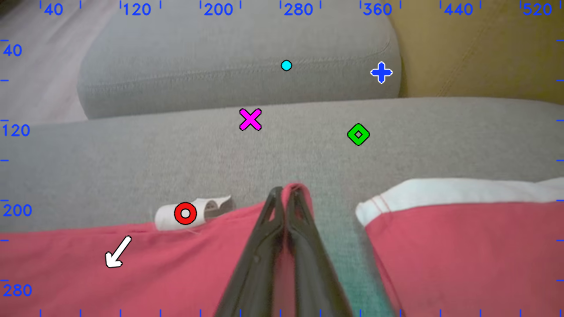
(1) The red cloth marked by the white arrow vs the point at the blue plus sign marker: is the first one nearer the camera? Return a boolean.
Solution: True
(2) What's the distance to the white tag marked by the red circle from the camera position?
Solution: About 0.145 meters from the camera.
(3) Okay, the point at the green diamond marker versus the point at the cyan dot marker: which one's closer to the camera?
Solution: Closer: the point at the green diamond marker
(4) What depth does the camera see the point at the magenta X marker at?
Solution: Its depth is about 0.214 meters.
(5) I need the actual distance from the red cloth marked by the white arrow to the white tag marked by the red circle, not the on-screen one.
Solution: Roughly 0.058 meters.
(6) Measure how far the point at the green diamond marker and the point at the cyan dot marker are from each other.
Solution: 0.175 meters or so.
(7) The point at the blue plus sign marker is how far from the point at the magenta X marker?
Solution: Straight line: 0.226 meters.
